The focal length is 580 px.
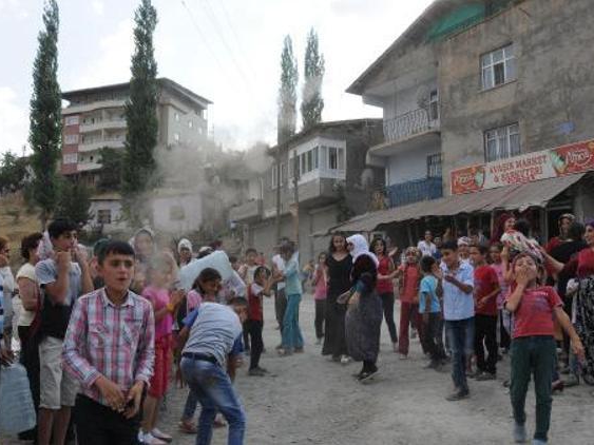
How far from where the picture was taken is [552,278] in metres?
7.39

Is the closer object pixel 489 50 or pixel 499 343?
pixel 499 343

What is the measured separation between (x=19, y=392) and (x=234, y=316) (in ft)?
5.40

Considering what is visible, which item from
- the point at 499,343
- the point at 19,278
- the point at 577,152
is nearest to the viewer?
the point at 19,278

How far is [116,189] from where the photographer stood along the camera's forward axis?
189 feet

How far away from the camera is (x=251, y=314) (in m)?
8.01

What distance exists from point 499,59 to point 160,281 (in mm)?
18265

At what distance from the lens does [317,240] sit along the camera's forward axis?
2942 centimetres

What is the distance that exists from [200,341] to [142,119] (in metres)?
34.0

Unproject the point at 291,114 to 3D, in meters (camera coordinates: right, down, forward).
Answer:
(-0.32, -6.35, 33.80)

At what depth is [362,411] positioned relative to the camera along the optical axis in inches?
243

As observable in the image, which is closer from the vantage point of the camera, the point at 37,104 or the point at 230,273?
the point at 230,273

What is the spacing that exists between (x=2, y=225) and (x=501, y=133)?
43.8 metres

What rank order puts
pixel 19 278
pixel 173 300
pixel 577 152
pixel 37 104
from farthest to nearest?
1. pixel 37 104
2. pixel 577 152
3. pixel 173 300
4. pixel 19 278

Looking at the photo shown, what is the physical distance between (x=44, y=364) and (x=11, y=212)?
53.1 m

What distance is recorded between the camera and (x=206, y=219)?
41.3 m

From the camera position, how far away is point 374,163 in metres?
26.6

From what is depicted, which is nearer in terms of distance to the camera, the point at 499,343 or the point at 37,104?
the point at 499,343

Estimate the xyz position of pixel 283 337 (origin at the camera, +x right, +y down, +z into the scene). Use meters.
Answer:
(-0.23, 1.89, 9.40)

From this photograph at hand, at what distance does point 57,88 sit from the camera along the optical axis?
3984 cm

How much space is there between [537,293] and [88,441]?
375cm

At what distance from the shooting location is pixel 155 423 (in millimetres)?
5373

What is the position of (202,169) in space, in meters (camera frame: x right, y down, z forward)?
(-6.76, -3.79, 40.68)
